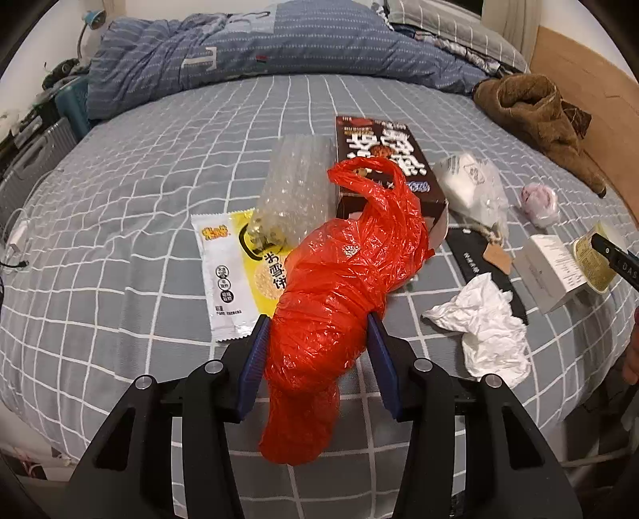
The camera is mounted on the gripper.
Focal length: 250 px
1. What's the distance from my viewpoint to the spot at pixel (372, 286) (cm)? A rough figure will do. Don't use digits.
eleven centimetres
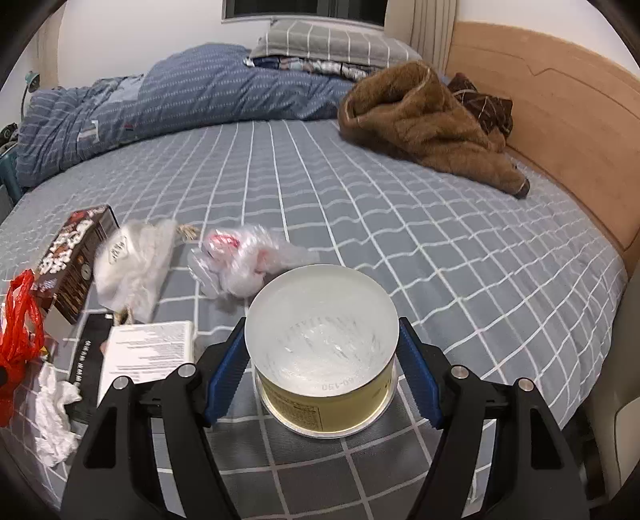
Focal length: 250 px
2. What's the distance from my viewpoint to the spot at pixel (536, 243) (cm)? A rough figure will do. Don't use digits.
twenty-eight centimetres
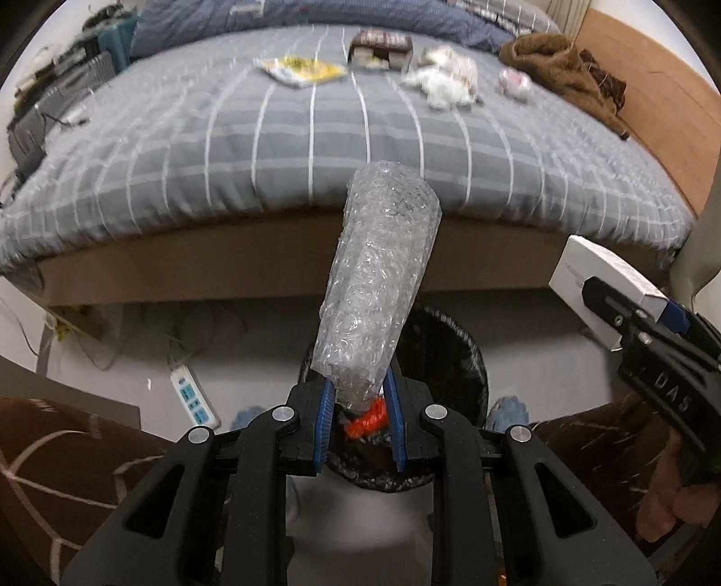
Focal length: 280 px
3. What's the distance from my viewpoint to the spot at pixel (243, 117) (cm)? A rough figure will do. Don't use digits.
twenty centimetres
